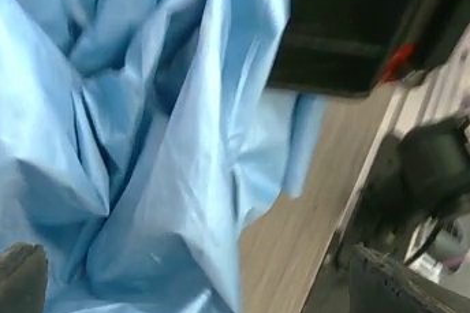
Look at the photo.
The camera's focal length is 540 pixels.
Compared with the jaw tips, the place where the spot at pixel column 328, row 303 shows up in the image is lower.
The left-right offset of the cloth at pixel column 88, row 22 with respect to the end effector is 0.04 metres to the left.
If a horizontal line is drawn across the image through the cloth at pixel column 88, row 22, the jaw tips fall below it.
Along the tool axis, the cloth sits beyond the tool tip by 0.08 metres.
